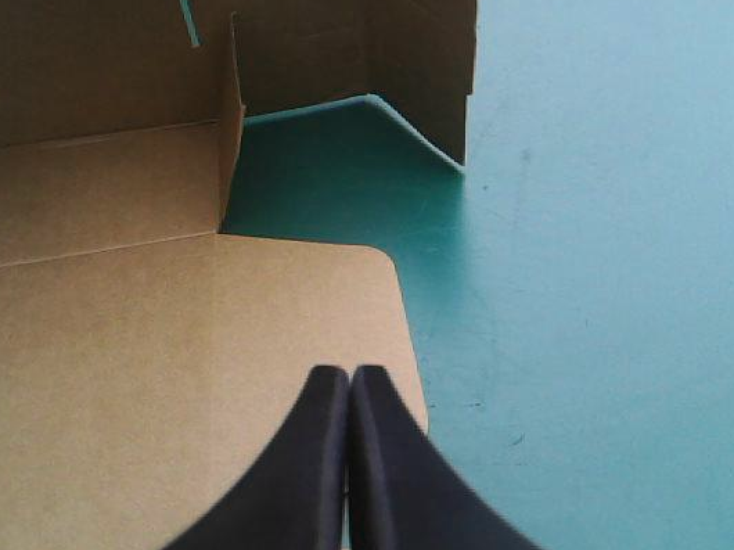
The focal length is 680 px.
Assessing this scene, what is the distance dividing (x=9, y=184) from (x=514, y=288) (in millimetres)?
308

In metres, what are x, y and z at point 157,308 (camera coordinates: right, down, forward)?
(-0.109, 0.017, 0.354)

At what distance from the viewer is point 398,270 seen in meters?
0.37

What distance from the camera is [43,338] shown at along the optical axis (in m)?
0.34

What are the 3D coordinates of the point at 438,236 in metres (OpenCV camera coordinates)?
(0.040, -0.022, 0.383)

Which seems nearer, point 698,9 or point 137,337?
point 137,337

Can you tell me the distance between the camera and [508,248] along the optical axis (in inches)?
14.76

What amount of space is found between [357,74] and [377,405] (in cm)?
36.3

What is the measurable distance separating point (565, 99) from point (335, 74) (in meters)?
0.15

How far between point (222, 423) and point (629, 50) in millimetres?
368

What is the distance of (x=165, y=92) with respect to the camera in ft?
1.36

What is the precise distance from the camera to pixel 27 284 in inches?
14.44

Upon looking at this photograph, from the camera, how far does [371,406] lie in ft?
0.34

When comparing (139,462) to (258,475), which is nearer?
(258,475)

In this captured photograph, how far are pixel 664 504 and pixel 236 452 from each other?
0.582 feet

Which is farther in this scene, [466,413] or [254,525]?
[466,413]

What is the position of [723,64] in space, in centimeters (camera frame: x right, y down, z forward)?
(23.4, -13.9, 45.7)

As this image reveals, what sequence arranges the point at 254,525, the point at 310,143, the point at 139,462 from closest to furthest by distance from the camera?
the point at 254,525 → the point at 139,462 → the point at 310,143

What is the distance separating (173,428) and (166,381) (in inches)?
1.00

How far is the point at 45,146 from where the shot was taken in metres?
0.43

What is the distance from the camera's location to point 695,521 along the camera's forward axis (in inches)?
11.14

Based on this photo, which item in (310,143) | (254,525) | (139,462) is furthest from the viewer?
(310,143)

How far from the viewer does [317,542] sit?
0.07 meters
